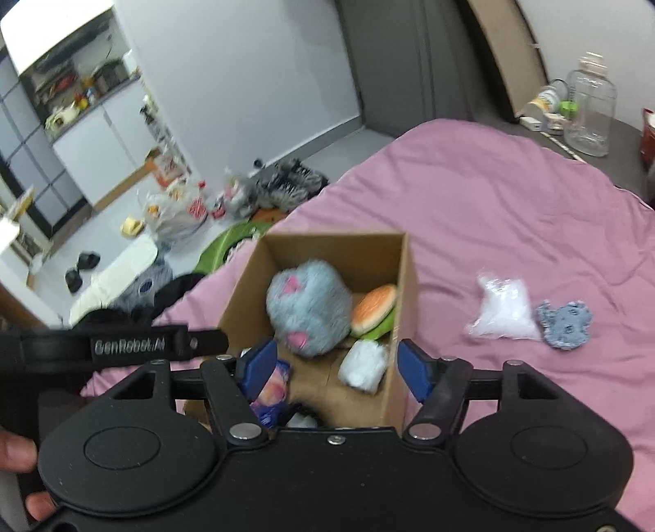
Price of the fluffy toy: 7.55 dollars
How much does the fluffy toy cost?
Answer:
7.55 dollars
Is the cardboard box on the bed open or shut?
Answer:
The cardboard box is open at the top.
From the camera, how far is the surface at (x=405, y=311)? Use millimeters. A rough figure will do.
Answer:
231 millimeters
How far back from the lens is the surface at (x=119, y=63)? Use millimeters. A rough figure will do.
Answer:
1498 millimeters
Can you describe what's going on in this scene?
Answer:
A black gripper with blue finger pads is held over a bed with a pink cover, where soft toys and other small items are gathered. Behind the bed is a cluttered floor with bags and shoes, and a kitchen area can be seen further back.
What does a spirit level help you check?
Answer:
It shows whether a surface is perfectly horizontal or vertical.
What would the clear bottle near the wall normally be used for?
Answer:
Holding liquids
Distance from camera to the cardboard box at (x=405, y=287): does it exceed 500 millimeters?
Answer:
no
